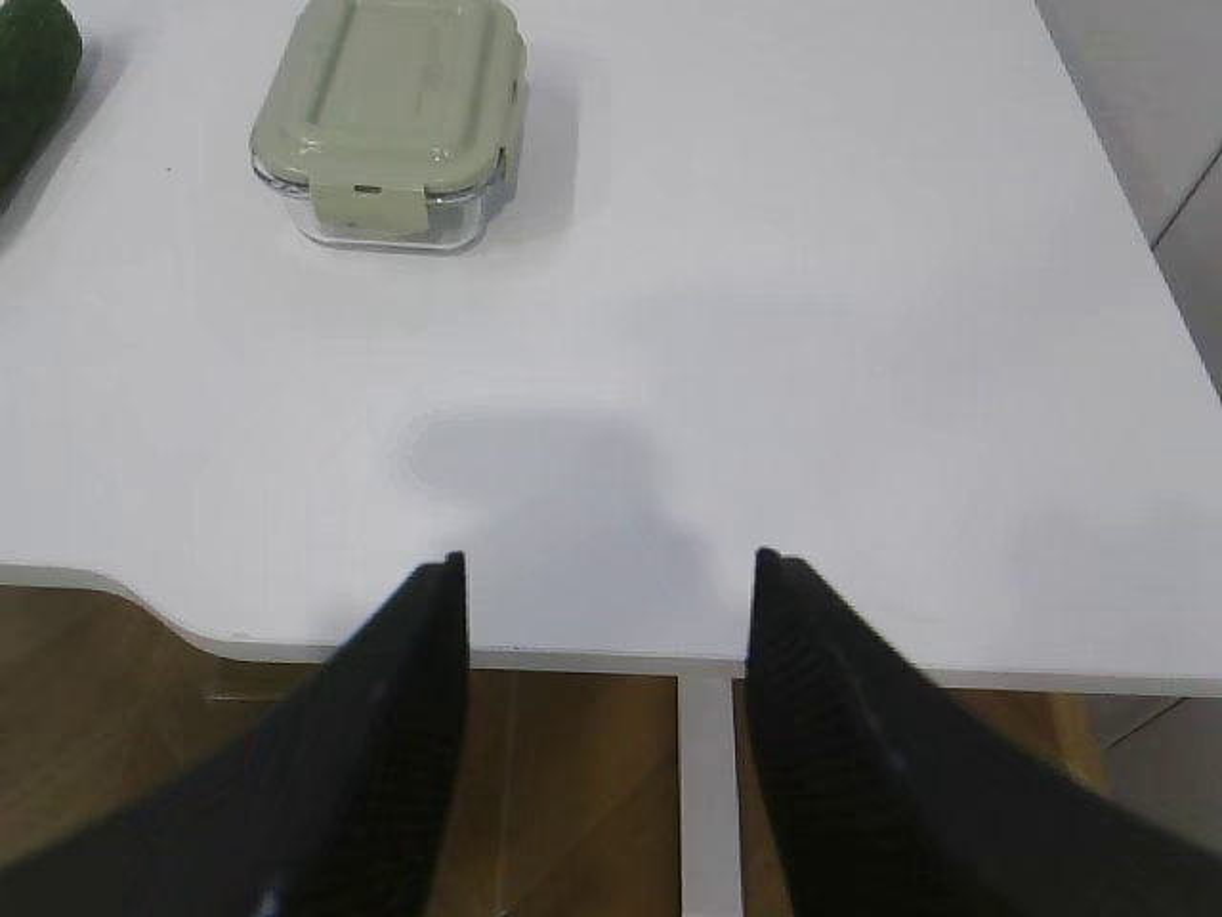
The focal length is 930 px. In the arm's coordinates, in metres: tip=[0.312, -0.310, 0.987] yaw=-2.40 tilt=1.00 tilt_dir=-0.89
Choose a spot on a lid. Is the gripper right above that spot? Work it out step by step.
Lid: at (392, 96)
Going straight down, the gripper lands at: (537, 859)
Error right in the image ≈ -0.067 m
Error up in the image ≈ 0.277 m
Image right, in the arm's axes = (cos(yaw), sin(yaw)) = (cos(-2.40), sin(-2.40)) = (-0.737, -0.675)
Image up, in the arm's axes = (-sin(yaw), cos(yaw)) = (0.675, -0.737)
Move = error right × image right + error up × image up = -0.067 × (-0.737, -0.675) + 0.277 × (0.675, -0.737) = (0.236, -0.159) m
New position = tip + move = (0.312, -0.310) + (0.236, -0.159) = (0.548, -0.469) m
Length of the move = √(0.236² + (-0.159)²) = 0.285 m
Lined up (within 0.02 m)? 0.285 ≥ 0.02, so no
